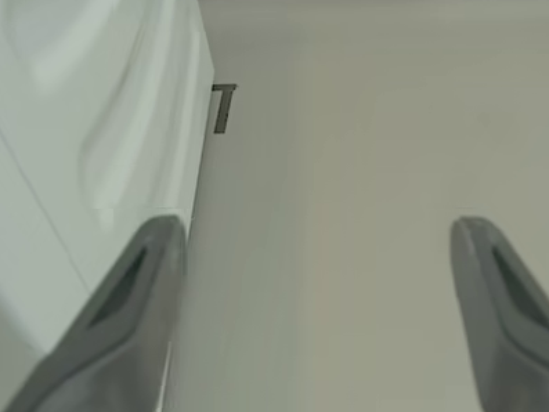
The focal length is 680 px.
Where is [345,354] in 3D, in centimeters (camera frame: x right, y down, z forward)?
(4.7, 10.1, 46.9)

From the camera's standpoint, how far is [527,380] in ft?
0.263

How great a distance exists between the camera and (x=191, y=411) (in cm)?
45.3

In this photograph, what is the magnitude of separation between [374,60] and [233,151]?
0.597 ft

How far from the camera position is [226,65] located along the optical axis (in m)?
0.707

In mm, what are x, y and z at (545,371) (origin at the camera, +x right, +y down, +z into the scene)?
(31, 19, 78)

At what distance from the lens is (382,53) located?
0.694m

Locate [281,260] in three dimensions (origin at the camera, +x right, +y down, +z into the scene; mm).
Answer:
(5, 42, 529)

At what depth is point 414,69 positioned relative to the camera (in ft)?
2.195

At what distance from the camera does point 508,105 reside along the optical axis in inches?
24.46

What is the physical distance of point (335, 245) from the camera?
535mm

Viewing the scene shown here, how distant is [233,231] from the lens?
55.5cm

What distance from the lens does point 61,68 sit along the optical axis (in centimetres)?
30.1
